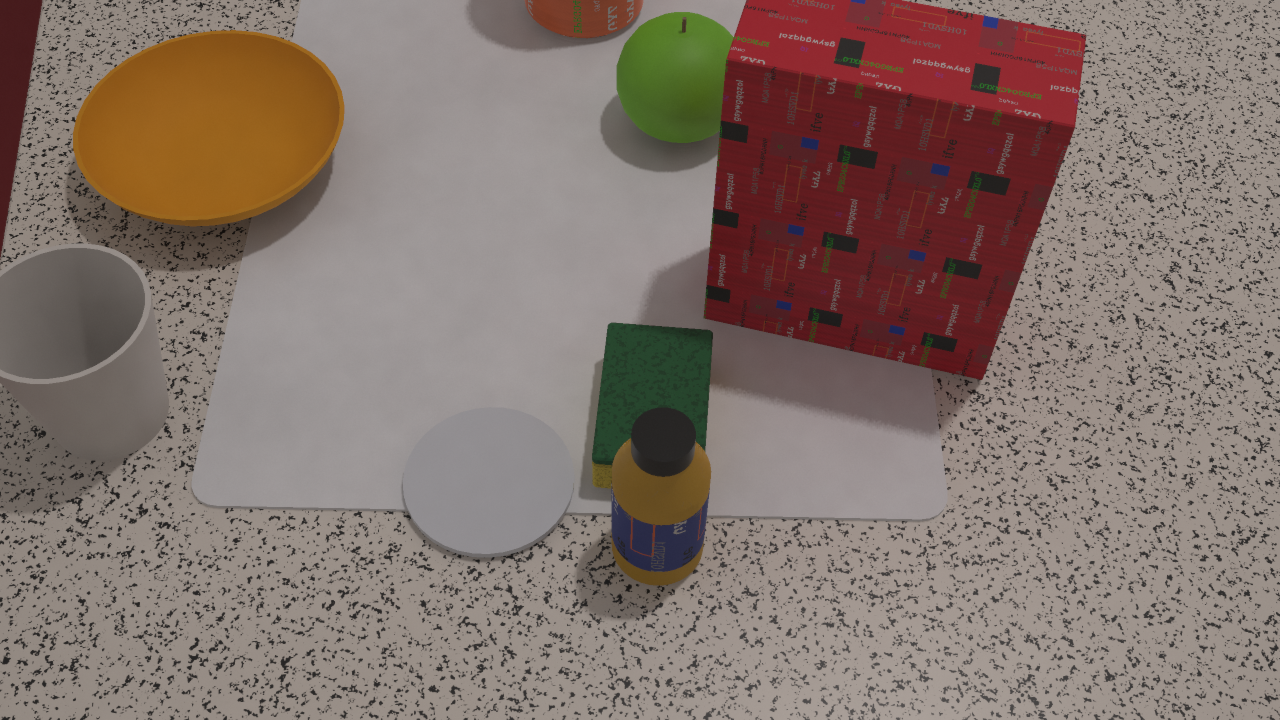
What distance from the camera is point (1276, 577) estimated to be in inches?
29.21

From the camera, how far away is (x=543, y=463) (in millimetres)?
767

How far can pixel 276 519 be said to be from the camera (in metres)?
0.752

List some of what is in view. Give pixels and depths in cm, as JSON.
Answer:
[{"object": "bottle", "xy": [660, 498], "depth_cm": 66.8}, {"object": "bowl", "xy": [209, 127], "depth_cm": 91.0}]

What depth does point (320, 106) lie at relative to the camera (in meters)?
0.900

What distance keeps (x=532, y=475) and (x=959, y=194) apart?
0.868 ft

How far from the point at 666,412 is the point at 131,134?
43.4 cm

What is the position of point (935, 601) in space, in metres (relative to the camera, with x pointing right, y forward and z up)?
(0.151, 0.731, -0.123)

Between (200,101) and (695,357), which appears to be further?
(200,101)

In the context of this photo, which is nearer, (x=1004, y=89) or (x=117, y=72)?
(x=1004, y=89)

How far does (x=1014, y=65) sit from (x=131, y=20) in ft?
2.012

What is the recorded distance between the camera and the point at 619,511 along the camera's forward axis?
2.266 ft

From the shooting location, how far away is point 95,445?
754mm

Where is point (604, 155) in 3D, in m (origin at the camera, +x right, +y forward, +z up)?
(-0.023, 0.907, 0.130)

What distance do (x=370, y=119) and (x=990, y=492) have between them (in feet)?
1.489

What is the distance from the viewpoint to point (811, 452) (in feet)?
2.557

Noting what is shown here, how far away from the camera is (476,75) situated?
37.32 inches

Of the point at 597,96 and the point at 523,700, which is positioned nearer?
the point at 523,700
